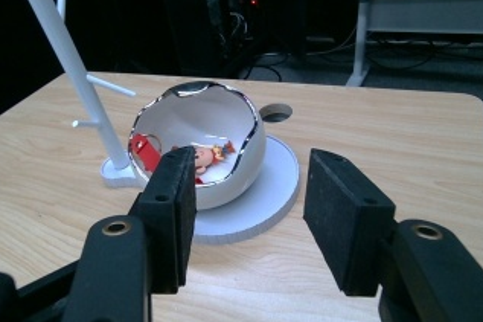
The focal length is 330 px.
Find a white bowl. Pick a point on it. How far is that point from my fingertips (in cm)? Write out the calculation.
Where the fingertips would meet: pixel (251, 182), depth ~ 11.2 cm
White bowl: pixel (201, 115), depth ~ 38.6 cm
Forward = object depth - fingertip depth = 38.6 - 11.2 = 27.4 cm
Right of the fingertips ~ -3.6 cm
Down from the fingertips ~ -6.2 cm
Total distance = sqrt(forward**2 + right**2 + down**2) = sqrt(27.4**2 + (-3.6)**2 + (-6.2)**2) = 28.3 cm
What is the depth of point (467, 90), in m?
1.463
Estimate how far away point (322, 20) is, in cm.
202.6
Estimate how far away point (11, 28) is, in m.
1.097
